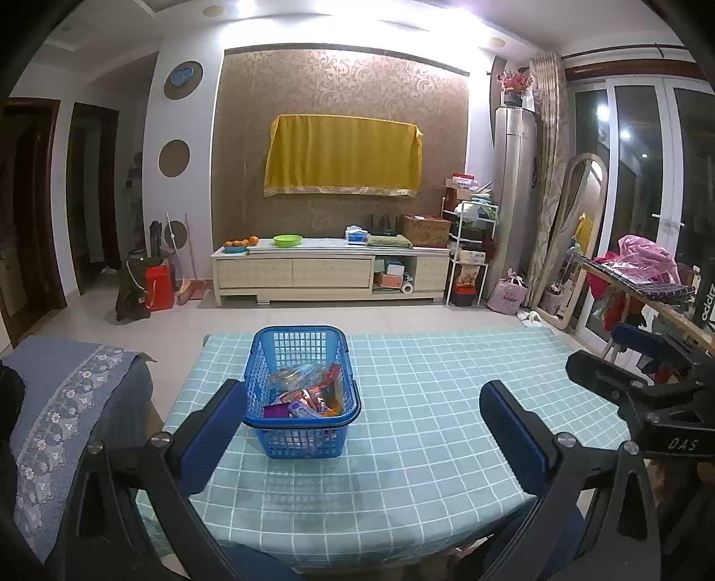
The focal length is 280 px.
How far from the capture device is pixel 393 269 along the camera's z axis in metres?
1.889

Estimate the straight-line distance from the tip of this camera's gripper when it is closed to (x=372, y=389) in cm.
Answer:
44.3

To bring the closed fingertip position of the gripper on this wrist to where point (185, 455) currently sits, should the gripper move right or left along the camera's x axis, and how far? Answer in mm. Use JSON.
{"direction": "left", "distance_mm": 51}

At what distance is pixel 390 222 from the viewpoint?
2039 millimetres

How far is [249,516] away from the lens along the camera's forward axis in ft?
0.858

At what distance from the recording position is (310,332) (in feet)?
1.774

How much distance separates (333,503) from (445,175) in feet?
7.297

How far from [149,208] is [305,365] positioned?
2.064 m

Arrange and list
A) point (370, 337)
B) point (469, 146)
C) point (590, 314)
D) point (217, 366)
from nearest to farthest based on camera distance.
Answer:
point (217, 366), point (370, 337), point (590, 314), point (469, 146)

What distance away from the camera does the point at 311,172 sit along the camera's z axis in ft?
5.729

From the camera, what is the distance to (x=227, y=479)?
30.8 centimetres

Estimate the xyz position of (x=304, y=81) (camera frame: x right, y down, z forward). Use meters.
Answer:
(-0.422, -1.604, 1.506)

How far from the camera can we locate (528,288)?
6.421 ft

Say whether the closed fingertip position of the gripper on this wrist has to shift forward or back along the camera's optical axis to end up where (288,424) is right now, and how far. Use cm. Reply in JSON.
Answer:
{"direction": "forward", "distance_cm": 18.3}

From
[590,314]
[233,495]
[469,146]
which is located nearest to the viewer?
[233,495]

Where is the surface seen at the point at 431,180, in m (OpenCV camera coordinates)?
(0.553, -0.946, 1.975)

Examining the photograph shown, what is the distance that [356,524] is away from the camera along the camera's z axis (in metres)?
0.274

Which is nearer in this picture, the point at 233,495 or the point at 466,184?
the point at 233,495

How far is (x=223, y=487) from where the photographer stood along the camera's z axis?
0.958 feet

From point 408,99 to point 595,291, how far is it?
72.46 inches

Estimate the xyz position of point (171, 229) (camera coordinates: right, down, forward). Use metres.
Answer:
(-1.458, -0.550, 1.687)

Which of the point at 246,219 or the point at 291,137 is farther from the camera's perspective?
the point at 246,219

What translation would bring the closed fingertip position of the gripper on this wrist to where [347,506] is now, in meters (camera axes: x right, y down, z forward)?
(-0.019, 0.248, 0.172)

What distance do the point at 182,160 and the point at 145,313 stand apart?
113.7 centimetres

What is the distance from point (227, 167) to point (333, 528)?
2118 millimetres

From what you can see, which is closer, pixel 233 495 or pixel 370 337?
pixel 233 495

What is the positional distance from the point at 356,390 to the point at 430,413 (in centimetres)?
19.7
